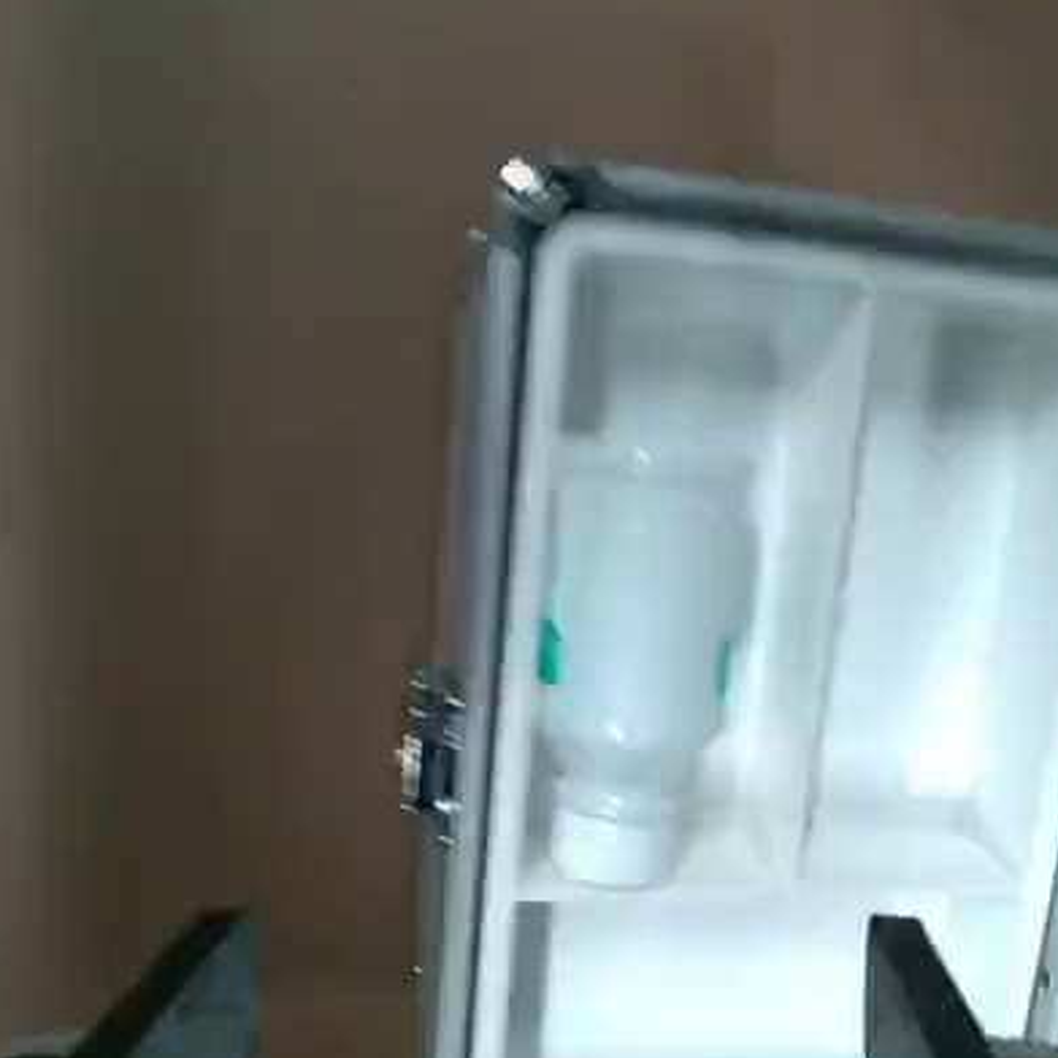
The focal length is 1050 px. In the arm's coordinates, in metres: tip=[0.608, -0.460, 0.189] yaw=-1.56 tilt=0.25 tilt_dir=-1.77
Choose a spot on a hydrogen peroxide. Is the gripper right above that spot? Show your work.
Hydrogen peroxide: pixel (650, 661)
Going straight down, the gripper lands at: (509, 773)
Gap right in the image ≈ 0.029 m
Gap up in the image ≈ 0.024 m
Image right, in the arm's axes = (cos(yaw), sin(yaw)) = (cos(-1.56), sin(-1.56)) = (0.011, -1.000)
Image up, in the arm's axes = (-sin(yaw), cos(yaw)) = (1.000, 0.011)
Move = gap right × image right + gap up × image up = 0.029 × (0.011, -1.000) + 0.024 × (1.000, 0.011) = (0.024, -0.029) m
Goal = tip + move = (0.608, -0.460) + (0.024, -0.029) = (0.632, -0.489) m
Length of the move = √(0.024² + (-0.029)²) = 0.038 m
Lined up (within 0.02 m)? 0.038 ≥ 0.02, so no
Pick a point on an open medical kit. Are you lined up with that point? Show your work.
Open medical kit: pixel (794, 713)
Going straight down, the gripper lands at: (509, 773)
Gap right in the image ≈ 0.072 m
Gap up in the image ≈ 0.002 m
Image right, in the arm's axes = (cos(yaw), sin(yaw)) = (cos(-1.56), sin(-1.56)) = (0.011, -1.000)
Image up, in the arm's axes = (-sin(yaw), cos(yaw)) = (1.000, 0.011)
Move = gap right × image right + gap up × image up = 0.072 × (0.011, -1.000) + 0.002 × (1.000, 0.011) = (0.003, -0.072) m
Goal = tip + move = (0.608, -0.460) + (0.003, -0.072) = (0.611, -0.532) m
Length of the move = √(0.003² + (-0.072)²) = 0.072 m
Lined up (within 0.02 m)? 0.072 ≥ 0.02, so no
